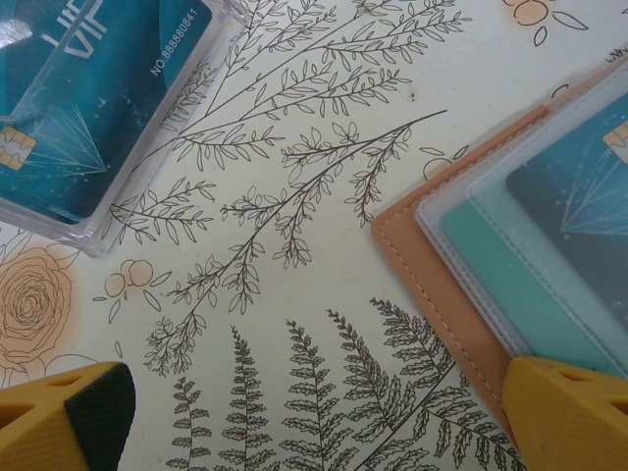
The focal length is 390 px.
Measured in 3D, the distance from the surface at column 302, row 141 to the tan card holder at column 444, row 295 is 6.5 cm.
The depth at the tan card holder at column 444, row 295 is 10.4 cm.
From the surface at column 86, row 379 to the surface at column 331, row 310 it is 6.3 cm.
The distance from the camera to the surface at column 577, row 51 comes out to 11.3 cm.
The camera sees the surface at column 302, row 141 at a depth of 12.8 cm.
